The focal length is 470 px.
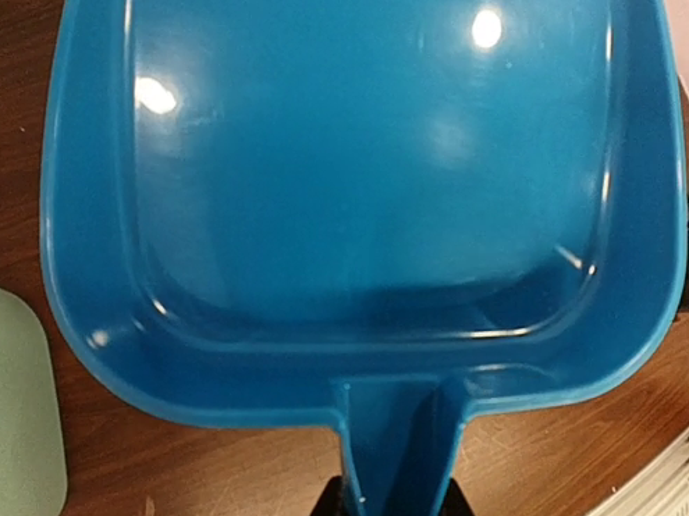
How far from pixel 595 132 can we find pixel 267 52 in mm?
71

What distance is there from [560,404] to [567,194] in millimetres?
45

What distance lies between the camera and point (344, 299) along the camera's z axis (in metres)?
0.089

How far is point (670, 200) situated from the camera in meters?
0.076

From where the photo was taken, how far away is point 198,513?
0.312m

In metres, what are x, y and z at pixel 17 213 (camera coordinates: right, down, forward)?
(-0.260, -0.034, 0.310)

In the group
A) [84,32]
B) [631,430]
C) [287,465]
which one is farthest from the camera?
[631,430]

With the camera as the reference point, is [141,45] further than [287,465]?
No

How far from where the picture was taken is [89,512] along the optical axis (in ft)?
0.945

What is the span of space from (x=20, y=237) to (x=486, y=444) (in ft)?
1.412

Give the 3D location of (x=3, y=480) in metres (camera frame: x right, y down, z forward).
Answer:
(-0.169, 0.107, 0.171)

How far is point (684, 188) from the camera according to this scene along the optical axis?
75 mm

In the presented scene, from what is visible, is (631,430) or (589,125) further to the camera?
(631,430)

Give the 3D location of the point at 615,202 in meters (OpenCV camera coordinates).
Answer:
(0.058, -0.012, 0.089)

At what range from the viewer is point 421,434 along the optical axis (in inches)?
2.96

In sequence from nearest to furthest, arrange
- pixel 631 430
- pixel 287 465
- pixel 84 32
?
pixel 84 32 → pixel 287 465 → pixel 631 430

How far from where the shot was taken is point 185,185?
0.279ft

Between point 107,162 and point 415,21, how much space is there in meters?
0.066

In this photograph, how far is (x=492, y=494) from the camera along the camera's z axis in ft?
1.245

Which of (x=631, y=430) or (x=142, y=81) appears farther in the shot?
(x=631, y=430)

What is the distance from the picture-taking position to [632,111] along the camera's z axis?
0.085m

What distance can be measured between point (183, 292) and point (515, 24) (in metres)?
0.087

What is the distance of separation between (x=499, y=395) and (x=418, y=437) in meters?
0.016
